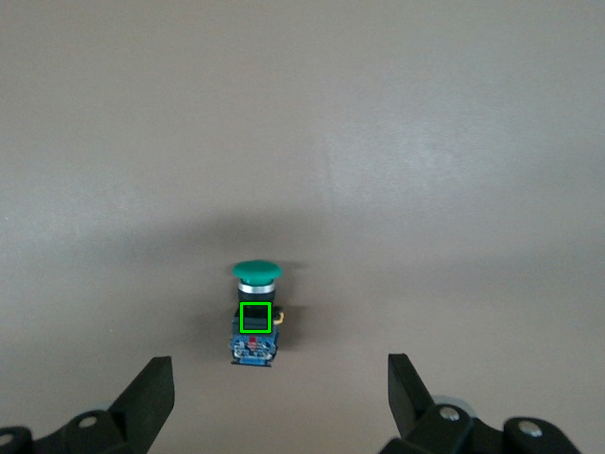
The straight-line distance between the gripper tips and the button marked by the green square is 122 millimetres.
